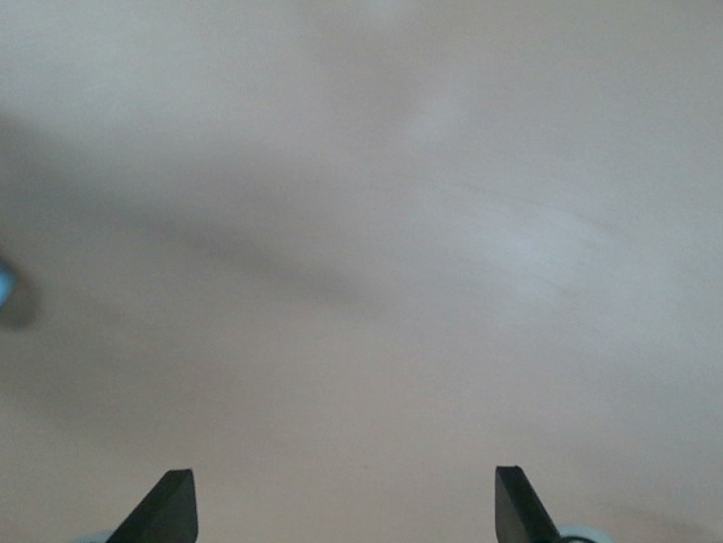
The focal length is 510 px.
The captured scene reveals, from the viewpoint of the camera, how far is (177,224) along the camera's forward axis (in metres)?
0.472

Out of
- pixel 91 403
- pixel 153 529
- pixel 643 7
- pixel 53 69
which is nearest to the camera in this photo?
pixel 153 529

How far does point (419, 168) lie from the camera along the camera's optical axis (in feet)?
1.489

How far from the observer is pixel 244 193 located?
1.525ft

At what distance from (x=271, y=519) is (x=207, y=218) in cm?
30.7

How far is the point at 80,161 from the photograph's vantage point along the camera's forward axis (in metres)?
0.468

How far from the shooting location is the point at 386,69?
1.456ft

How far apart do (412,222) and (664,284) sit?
0.239 m

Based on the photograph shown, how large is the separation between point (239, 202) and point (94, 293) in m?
0.165

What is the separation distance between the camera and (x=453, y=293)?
0.468 meters

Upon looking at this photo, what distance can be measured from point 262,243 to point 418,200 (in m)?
0.146

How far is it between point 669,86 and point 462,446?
1.230ft

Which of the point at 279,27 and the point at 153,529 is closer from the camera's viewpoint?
the point at 153,529

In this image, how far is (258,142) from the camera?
18.04 inches

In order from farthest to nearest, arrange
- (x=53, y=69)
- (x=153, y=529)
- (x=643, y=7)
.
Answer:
(x=53, y=69)
(x=643, y=7)
(x=153, y=529)

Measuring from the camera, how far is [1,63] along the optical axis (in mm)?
460

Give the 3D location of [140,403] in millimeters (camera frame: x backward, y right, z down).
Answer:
(-499, -216, 130)

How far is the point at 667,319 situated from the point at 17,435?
640 millimetres

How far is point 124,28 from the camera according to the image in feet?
1.476

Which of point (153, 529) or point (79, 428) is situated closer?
point (153, 529)

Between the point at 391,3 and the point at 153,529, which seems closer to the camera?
the point at 153,529

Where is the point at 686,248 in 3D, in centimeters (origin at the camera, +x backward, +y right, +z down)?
(-45.1, 29.6, -2.1)

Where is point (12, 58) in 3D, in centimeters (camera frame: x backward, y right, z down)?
(-45.9, -30.4, -18.5)
